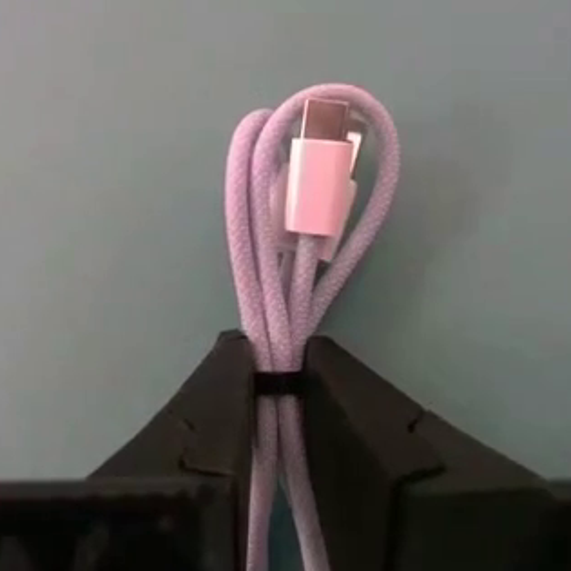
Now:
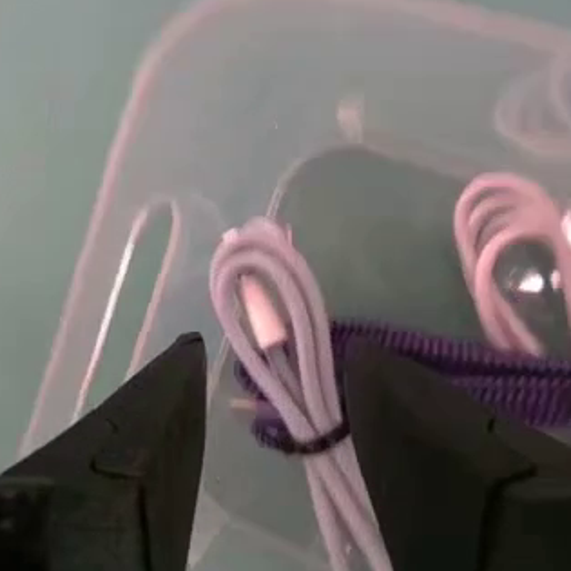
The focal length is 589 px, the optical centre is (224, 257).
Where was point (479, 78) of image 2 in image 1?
out of view
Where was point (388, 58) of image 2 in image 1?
out of view
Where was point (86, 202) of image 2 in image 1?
out of view
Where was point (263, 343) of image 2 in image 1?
moved
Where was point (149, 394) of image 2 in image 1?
on the gripper
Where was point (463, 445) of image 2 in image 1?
on the gripper
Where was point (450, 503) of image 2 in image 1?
on the gripper
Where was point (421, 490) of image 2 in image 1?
on the gripper
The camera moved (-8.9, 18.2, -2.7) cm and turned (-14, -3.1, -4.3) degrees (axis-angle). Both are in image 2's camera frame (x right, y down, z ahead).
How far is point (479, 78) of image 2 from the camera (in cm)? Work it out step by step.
Same point in image 1: out of view, so can't triangulate
Depth ≈ 16.1 cm
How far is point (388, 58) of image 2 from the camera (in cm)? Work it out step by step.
Same point in image 1: out of view, so can't triangulate
Depth ≈ 16.8 cm
